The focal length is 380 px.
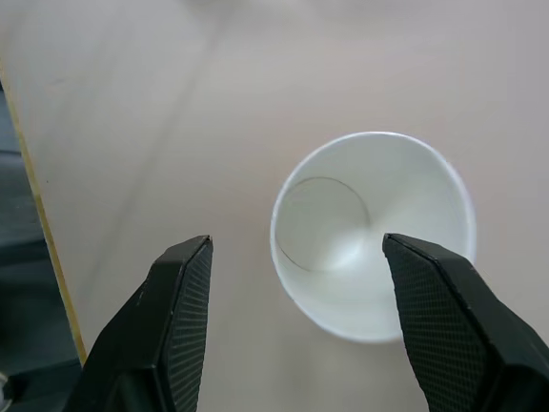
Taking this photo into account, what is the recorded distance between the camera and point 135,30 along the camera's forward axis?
0.21 meters

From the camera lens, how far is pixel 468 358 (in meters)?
0.07

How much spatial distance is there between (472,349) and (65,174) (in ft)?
0.70

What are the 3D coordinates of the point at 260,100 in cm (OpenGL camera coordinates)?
(-0.8, 6.2, -21.9)

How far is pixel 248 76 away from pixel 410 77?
0.10 metres

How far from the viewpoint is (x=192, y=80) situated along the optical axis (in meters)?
0.21

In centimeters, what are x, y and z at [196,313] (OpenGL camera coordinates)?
(-1.7, -2.3, -7.9)

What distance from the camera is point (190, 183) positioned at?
0.21m

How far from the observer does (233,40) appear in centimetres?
21.8

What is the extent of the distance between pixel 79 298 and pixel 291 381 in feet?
0.42

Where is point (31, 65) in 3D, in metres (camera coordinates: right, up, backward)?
(-0.137, 0.080, -0.204)

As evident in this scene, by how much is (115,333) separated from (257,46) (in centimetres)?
19.6

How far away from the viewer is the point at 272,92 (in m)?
0.22

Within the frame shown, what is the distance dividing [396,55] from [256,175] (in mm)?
111

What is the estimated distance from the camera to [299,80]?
8.71 inches

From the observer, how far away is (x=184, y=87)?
0.21 m

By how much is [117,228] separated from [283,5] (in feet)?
0.53

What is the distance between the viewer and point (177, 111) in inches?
8.42
